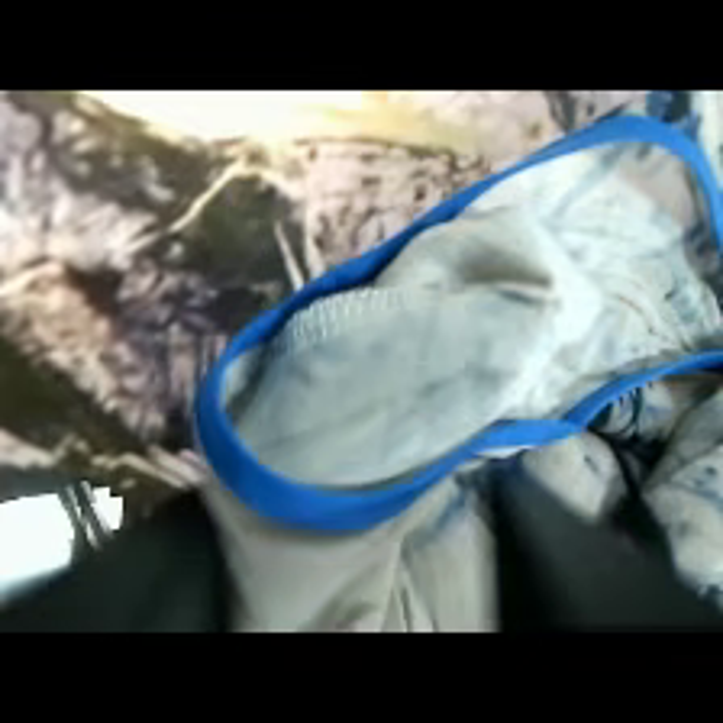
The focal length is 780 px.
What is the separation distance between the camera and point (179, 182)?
141 mm

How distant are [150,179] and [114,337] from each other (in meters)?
0.030

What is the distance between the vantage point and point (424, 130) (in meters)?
0.164

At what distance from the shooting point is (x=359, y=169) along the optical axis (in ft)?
0.525

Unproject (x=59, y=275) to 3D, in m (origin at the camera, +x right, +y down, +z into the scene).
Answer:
(-0.049, -0.018, 0.137)

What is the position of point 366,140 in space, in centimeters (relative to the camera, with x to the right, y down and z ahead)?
(0.6, -4.8, 15.8)

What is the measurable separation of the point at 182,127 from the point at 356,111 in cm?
3.7

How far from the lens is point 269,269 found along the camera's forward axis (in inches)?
6.22

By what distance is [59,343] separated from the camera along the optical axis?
0.142 metres

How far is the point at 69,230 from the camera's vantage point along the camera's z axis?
13.5 centimetres

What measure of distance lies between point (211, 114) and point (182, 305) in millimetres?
36

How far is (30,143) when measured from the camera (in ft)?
0.412

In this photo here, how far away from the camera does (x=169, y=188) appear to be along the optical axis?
14.1cm

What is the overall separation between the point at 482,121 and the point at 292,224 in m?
0.051

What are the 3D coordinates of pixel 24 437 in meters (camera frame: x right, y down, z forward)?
(-0.059, 0.012, 0.146)

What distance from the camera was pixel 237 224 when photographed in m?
0.150

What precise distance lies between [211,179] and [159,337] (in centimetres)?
3.2
